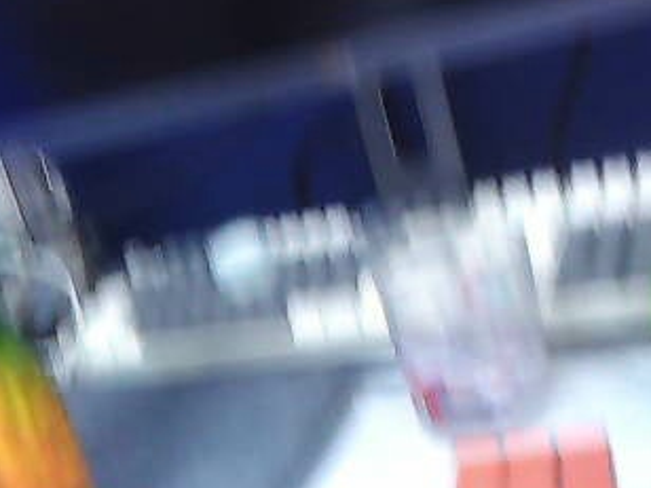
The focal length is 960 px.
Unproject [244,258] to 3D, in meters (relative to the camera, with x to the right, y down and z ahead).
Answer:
(-0.057, 0.010, 0.673)

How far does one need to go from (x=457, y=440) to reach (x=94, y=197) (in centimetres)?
43.5

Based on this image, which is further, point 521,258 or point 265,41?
point 265,41

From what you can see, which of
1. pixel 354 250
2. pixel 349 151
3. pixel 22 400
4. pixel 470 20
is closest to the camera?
pixel 22 400

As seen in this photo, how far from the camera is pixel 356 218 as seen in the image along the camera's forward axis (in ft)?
2.509

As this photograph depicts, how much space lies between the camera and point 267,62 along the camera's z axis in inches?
22.84

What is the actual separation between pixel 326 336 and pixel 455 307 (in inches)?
5.48

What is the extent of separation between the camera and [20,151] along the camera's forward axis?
2.183ft

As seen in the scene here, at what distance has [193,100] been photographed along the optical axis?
606 millimetres

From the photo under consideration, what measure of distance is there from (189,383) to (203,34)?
0.707ft

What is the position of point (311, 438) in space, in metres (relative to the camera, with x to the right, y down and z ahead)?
(-0.007, 0.104, 0.508)

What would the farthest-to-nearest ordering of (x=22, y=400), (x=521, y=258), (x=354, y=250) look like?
(x=354, y=250) → (x=521, y=258) → (x=22, y=400)

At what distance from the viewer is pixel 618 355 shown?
1.763ft

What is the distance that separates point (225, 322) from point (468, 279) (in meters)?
0.228

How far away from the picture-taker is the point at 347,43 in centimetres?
56.0

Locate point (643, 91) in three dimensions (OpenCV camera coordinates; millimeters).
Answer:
(205, -98, 647)

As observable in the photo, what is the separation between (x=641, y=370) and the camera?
1.697 feet

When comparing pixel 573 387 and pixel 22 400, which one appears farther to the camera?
pixel 573 387

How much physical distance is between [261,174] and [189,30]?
205 millimetres

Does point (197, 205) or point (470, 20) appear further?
point (197, 205)

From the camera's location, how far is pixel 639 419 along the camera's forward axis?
475mm

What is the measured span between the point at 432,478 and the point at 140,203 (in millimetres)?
429

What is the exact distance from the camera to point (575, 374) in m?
0.530
